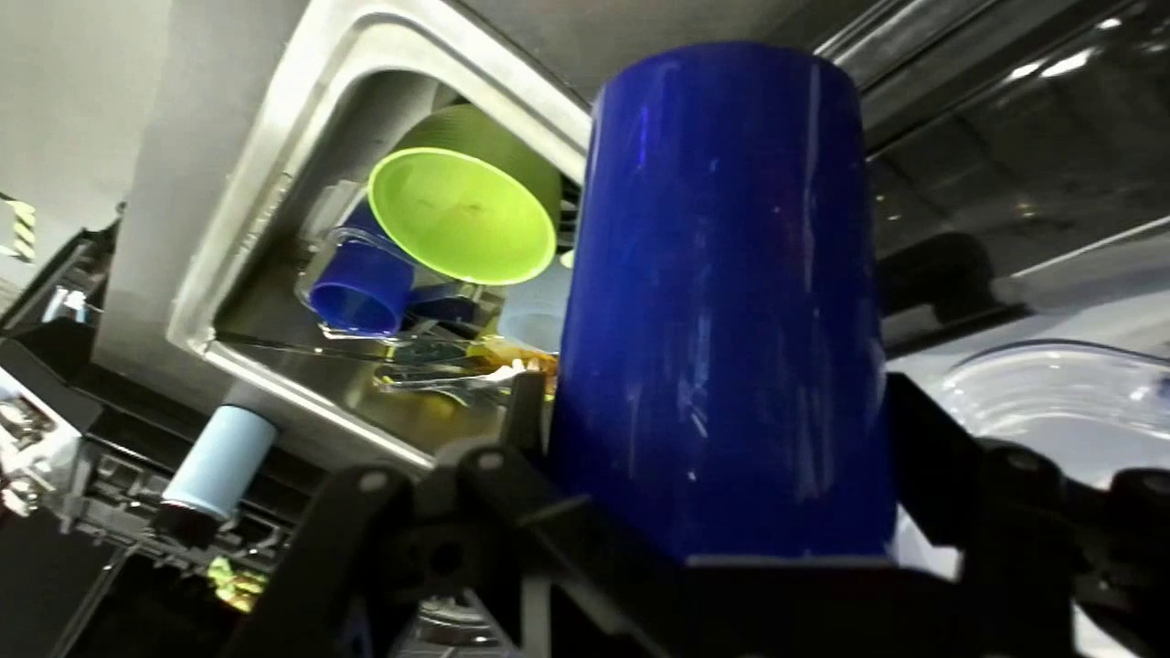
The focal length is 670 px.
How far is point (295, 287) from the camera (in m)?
0.653
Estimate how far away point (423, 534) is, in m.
0.110
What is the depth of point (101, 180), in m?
1.840
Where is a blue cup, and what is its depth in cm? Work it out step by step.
Location: (723, 228)
Edge pixels: (567, 305), (872, 298)
Span in pixels = √((872 - 567)² + (305 - 298)²) = 305 px
Actual span ≈ 6.4 cm
Depth = focal length × actual span / span in pixels = 670 × 6.4 / 305 = 14.1 cm
